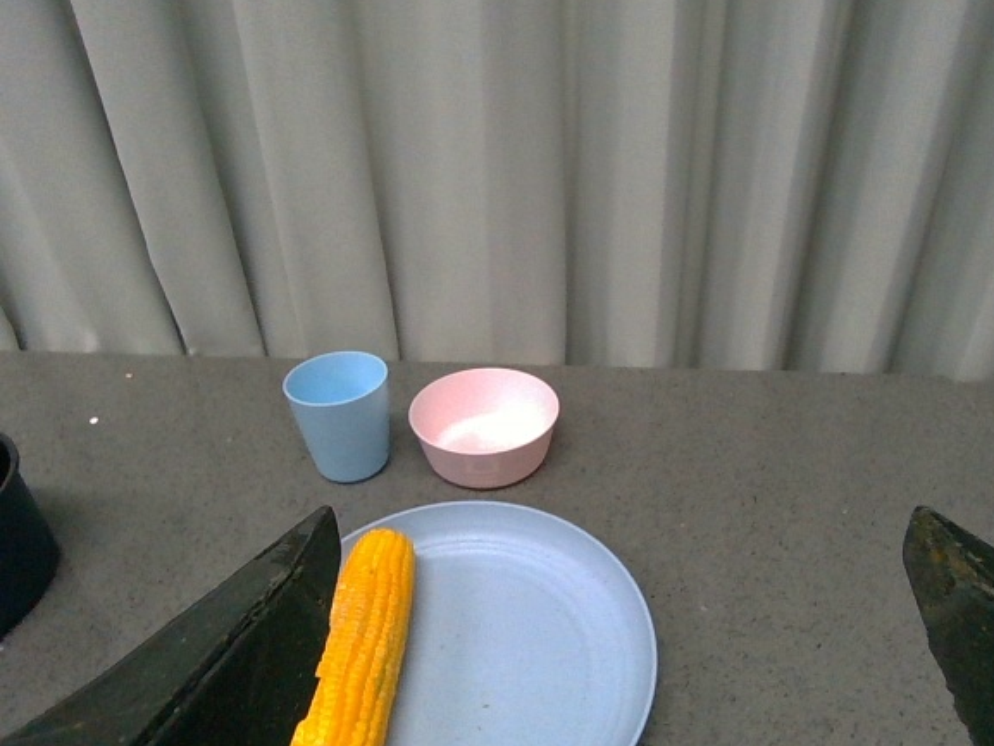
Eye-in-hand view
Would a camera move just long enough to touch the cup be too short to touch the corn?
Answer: no
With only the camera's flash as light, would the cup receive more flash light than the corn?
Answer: no
